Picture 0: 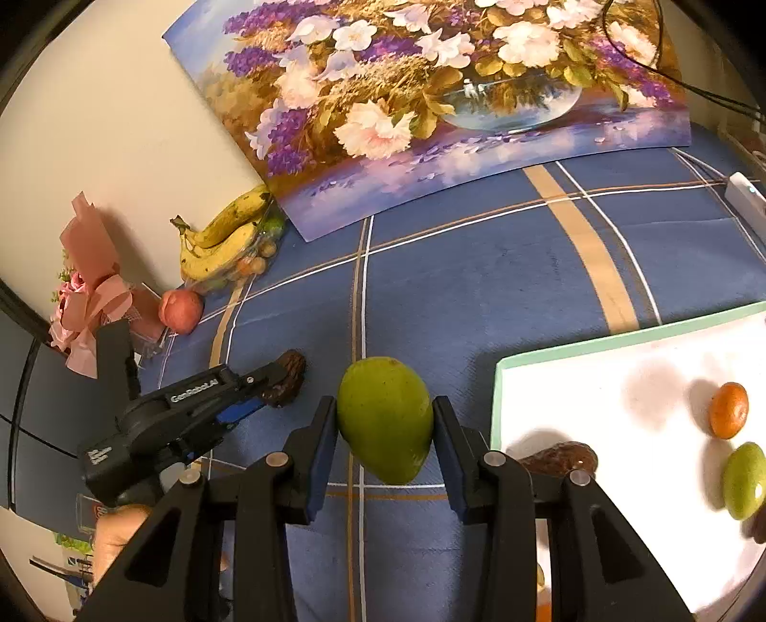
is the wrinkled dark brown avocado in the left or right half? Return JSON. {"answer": "right"}
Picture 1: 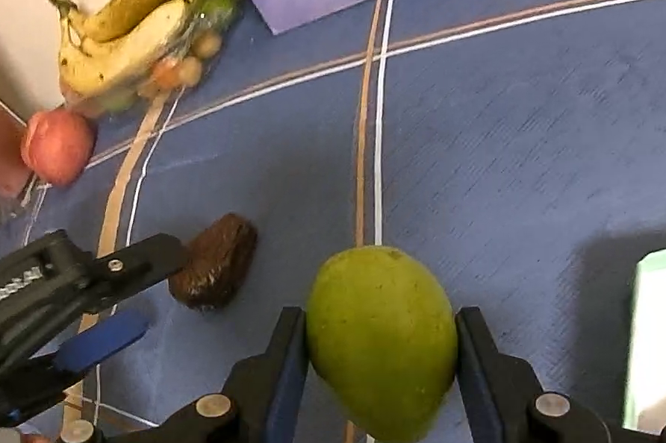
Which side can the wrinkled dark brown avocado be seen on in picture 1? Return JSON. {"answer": "left"}
